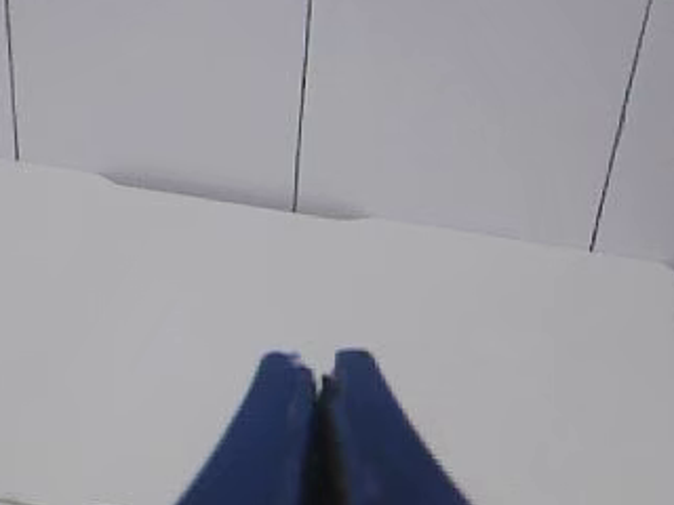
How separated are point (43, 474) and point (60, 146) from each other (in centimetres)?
60.8

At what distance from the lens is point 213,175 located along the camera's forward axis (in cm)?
142.0

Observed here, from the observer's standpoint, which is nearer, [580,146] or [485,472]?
[485,472]

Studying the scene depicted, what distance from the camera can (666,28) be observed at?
1183 millimetres

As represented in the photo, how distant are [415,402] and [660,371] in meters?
0.285

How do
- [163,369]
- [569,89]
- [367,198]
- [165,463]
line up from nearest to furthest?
[165,463] < [163,369] < [569,89] < [367,198]

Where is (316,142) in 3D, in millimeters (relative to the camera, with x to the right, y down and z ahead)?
(-26, -146, 1358)

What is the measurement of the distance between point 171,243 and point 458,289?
1.197ft

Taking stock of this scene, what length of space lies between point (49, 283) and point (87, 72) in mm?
315

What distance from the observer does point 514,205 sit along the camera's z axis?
1.347 meters

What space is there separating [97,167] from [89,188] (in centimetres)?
4.4

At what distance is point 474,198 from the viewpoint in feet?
4.444

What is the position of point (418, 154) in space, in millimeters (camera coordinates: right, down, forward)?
(105, -127, 1337)

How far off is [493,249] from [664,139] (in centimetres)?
25.4

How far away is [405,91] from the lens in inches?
50.82

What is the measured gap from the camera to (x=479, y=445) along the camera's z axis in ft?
3.409

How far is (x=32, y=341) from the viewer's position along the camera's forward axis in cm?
112.2

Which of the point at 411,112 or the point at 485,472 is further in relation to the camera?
the point at 411,112

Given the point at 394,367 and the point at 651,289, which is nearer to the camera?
the point at 394,367

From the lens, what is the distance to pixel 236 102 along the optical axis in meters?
1.350

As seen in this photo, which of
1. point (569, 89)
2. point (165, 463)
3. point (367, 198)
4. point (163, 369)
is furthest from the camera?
point (367, 198)

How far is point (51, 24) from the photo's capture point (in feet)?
4.406

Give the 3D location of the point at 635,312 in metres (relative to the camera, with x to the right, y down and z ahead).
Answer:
(0.356, 0.071, 1.256)
